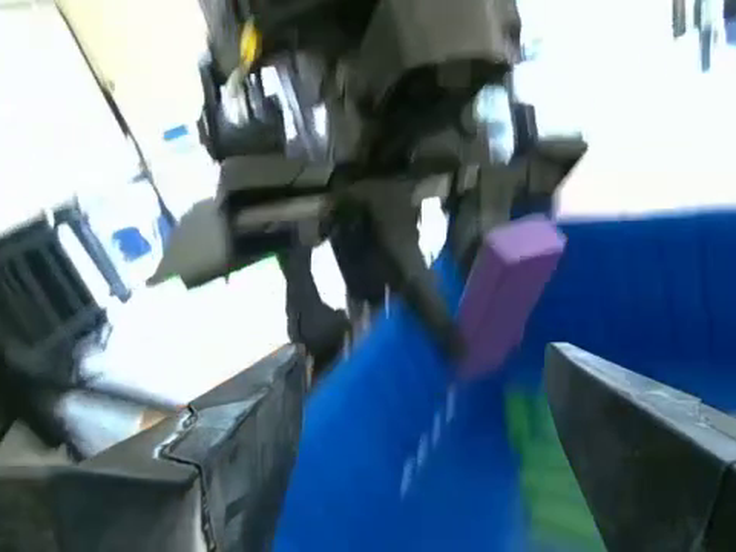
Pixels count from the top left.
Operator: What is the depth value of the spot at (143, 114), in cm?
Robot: 278.4 centimeters.
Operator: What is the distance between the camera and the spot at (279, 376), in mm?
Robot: 87 millimeters.
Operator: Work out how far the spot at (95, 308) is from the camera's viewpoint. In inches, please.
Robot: 107.4 inches.
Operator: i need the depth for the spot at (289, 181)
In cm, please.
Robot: 20.9 centimeters.
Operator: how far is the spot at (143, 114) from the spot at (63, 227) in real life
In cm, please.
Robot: 75.5 centimeters.
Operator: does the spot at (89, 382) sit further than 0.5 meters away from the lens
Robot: Yep.
